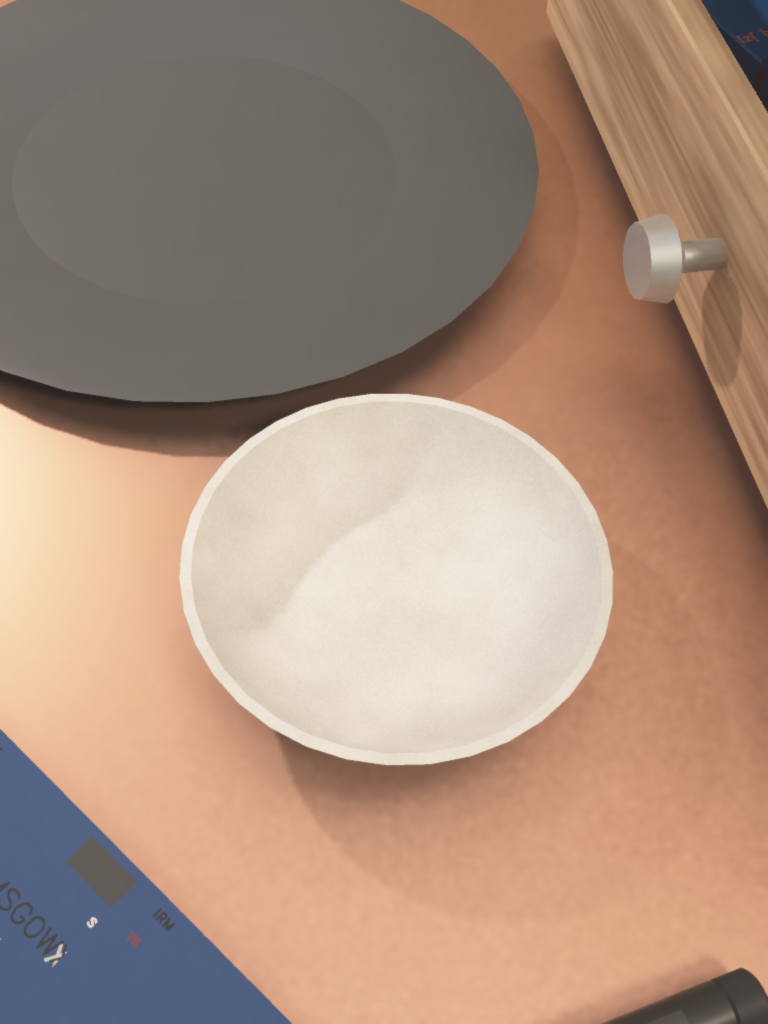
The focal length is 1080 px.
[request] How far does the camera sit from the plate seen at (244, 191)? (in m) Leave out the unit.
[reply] 0.415
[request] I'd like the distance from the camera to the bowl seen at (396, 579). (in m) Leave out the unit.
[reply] 0.320
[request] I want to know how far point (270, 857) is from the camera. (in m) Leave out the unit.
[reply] 0.277
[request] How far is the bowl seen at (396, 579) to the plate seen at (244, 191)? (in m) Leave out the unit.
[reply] 0.181
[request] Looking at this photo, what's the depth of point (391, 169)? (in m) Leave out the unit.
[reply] 0.425
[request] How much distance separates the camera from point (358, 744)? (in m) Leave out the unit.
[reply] 0.273
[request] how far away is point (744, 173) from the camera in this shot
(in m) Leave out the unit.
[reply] 0.323
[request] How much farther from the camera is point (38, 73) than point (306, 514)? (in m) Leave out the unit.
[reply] 0.116
